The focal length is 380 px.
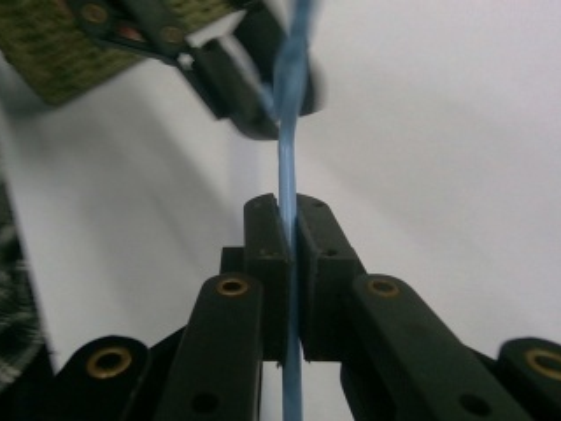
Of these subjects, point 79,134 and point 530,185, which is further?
point 79,134

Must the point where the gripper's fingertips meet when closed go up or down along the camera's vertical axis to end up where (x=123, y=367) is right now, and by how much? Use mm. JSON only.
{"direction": "down", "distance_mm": 17}

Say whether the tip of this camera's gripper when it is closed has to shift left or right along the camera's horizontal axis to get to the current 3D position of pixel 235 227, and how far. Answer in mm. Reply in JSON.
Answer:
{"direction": "left", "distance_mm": 28}

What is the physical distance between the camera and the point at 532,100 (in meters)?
0.271

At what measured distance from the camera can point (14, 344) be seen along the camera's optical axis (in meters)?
0.257

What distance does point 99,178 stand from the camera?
0.276 metres

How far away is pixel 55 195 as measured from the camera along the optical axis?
0.893ft

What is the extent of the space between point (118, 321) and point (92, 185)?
108 millimetres

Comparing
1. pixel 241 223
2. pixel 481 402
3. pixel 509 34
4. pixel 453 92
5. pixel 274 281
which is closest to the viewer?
pixel 481 402

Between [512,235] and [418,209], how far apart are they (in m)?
0.052

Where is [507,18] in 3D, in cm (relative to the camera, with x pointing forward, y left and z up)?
(30.9, -17.4, 14.9)

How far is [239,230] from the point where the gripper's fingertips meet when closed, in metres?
0.136

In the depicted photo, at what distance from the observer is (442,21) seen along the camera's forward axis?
12.43 inches

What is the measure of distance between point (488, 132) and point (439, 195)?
6.0cm

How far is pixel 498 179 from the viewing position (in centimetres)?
24.6

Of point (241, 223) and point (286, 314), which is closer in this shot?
point (286, 314)

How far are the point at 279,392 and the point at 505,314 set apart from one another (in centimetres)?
12.5

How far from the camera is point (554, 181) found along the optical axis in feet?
0.792

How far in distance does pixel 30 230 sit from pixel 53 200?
0.027m

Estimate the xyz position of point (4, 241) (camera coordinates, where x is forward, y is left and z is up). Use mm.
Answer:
(337, 262, -29)

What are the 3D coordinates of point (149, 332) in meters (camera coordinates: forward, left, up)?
(0.221, 0.078, -0.073)

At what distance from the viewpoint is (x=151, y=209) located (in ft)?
0.851

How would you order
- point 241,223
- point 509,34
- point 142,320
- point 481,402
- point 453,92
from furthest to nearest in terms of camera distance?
point 509,34 → point 453,92 → point 241,223 → point 142,320 → point 481,402

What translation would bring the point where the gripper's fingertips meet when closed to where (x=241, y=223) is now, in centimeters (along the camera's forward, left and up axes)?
(13.6, 2.5, -0.2)

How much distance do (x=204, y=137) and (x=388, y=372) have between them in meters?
0.250

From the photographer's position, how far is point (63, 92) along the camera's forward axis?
0.309m
